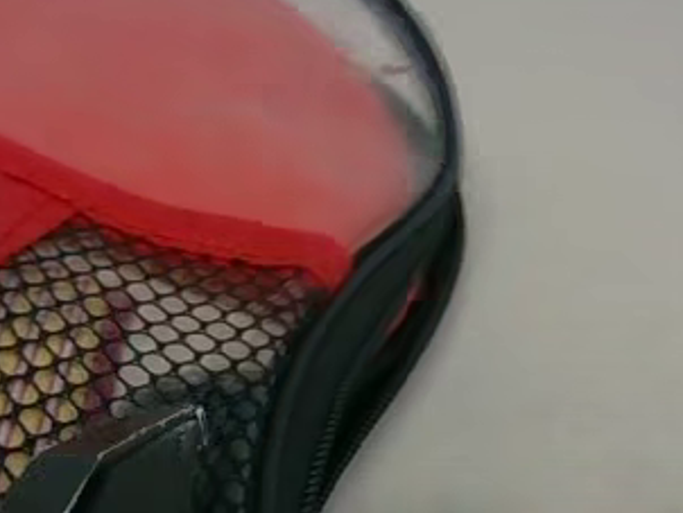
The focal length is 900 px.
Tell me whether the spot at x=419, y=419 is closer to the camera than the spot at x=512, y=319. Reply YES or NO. YES
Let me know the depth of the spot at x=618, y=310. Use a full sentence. The range from the camera to the spot at x=618, y=310 is 7.8 inches.
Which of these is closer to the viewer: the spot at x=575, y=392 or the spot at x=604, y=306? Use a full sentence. For the spot at x=575, y=392 versus the spot at x=604, y=306, closer to the camera is the spot at x=575, y=392.
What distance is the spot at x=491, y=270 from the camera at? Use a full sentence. The range from the camera to the spot at x=491, y=270 is 8.2 inches.
